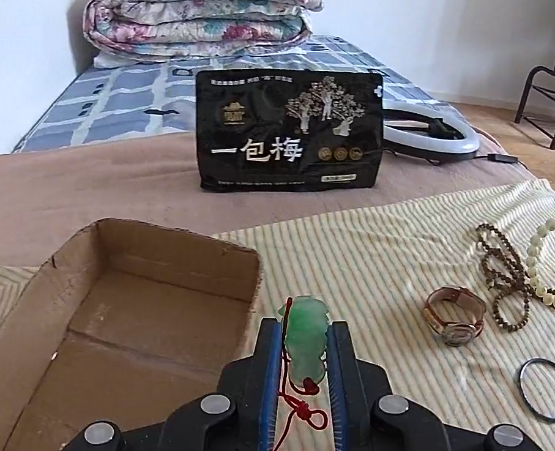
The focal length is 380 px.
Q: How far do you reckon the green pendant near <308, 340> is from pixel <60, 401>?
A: approximately 236 millimetres
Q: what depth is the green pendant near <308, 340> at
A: approximately 116 millimetres
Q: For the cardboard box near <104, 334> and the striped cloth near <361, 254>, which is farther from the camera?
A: the striped cloth
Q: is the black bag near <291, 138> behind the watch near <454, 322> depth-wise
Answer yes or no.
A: yes
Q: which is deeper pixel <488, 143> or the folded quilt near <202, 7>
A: the folded quilt near <202, 7>
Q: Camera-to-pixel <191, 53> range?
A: approximately 1071 millimetres
